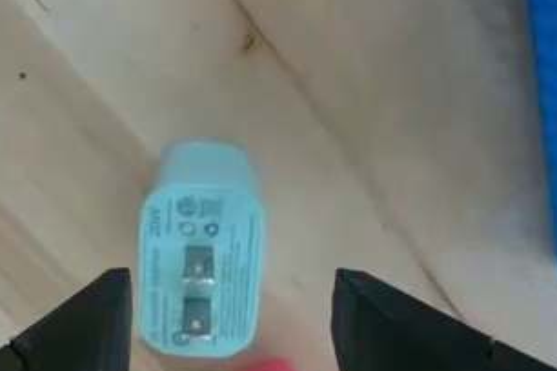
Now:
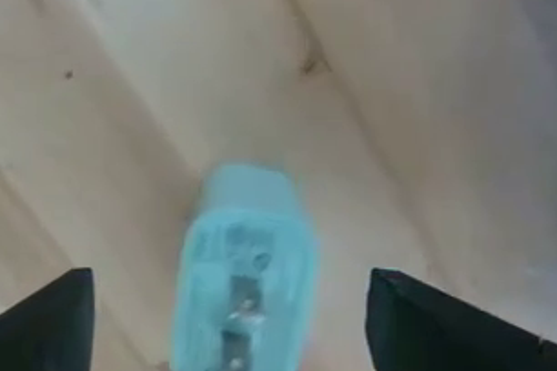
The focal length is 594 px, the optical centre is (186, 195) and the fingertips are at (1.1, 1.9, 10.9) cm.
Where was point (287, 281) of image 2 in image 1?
[238, 245]
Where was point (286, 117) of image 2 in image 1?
[231, 93]
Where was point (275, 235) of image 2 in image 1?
[222, 204]
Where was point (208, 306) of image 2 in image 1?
[168, 275]
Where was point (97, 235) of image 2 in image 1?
[64, 219]
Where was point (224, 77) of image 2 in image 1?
[169, 61]
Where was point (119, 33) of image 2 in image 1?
[65, 31]
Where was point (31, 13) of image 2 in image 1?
out of view
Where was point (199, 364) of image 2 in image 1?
[167, 329]
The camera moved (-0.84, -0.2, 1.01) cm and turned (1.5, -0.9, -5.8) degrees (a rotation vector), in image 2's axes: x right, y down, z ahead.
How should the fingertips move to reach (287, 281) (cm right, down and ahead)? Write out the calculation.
Same point in image 1: (238, 245)
Lens distortion: small
Without the rotation = (238, 245) rotated by (-1.5, 0.9, 5.8) degrees = (241, 266)
Parallax in x = 241 − 287 = -46 px
Pixels from centre = 241 − 186 = 55 px
Depth = (focal length × move right − pixels from centre × move ahead) ÷ parallax = (594 × (-0.84) − 55 × 1.01) ÷ (-46) = (-498.96 − 55.55) ÷ (-46) = -554.51 ÷ (-46) = 12.1 cm
Right of the camera = (x − centre x) × depth ÷ focal length = (287 − 186) × 12.1 ÷ 594 = 2.1 cm
Down from the camera = (y − centre y) × depth ÷ focal length = (281 − 195) × 12.1 ÷ 594 = 1.8 cm
From the fingertips = (right, down, depth) − fingertips = (2.1, 1.8, 12.1) − (1.1, 1.9, 10.9) = (1.0, -0.1, 1.2) cm
Would closing now pinch that exact spot? maybe
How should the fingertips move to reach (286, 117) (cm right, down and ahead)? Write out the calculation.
Same point in image 1: (231, 93)
Lens distortion: small
Without the rotation = (231, 93) rotated by (-1.5, 0.9, 5.8) degrees = (249, 114)
Parallax in x = 249 − 286 = -37 px
Pixels from centre = 249 − 186 = 63 px
Depth = (focal length × move right − pixels from centre × move ahead) ÷ parallax = (594 × (-0.84) − 63 × 1.01) ÷ (-37) = (-498.96 − 63.63) ÷ (-37) = -562.59 ÷ (-37) = 15.2 cm
Right of the camera = (x − centre x) × depth ÷ focal length = (286 − 186) × 15.2 ÷ 594 = 2.6 cm
Down from the camera = (y − centre y) × depth ÷ focal length = (117 − 195) × 15.2 ÷ 594 = -2.0 cm
From the fingertips = (right, down, depth) − fingertips = (2.6, -2.0, 15.2) − (1.1, 1.9, 10.9) = (1.5, -3.9, 4.3) cm
Would closing now pinch that exact spot? no
